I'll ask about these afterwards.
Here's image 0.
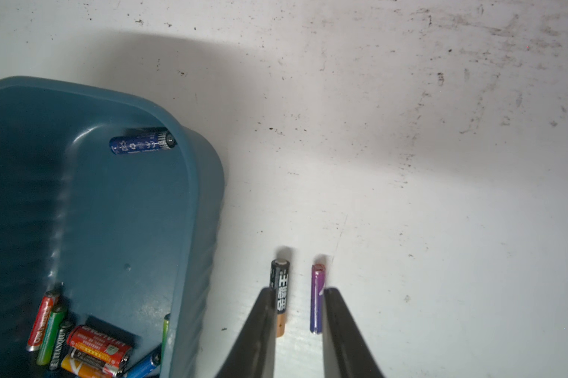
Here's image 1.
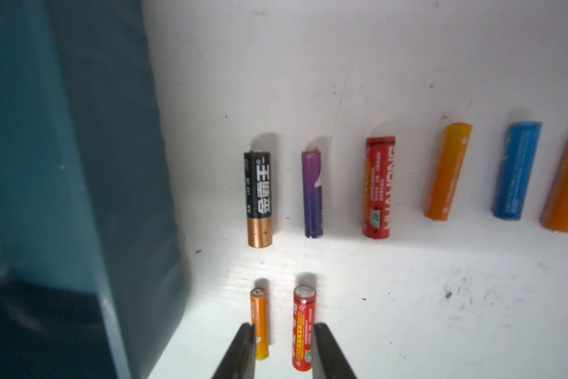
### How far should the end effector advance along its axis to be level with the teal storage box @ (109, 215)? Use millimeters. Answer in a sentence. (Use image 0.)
For the fingertips to be even with the teal storage box @ (109, 215), the arm must advance 102 mm.

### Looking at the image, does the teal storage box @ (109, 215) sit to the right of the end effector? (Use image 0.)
no

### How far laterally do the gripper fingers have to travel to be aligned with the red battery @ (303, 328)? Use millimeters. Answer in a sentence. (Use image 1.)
The lateral move that lines the hand up with the red battery @ (303, 328) is 14 mm right.

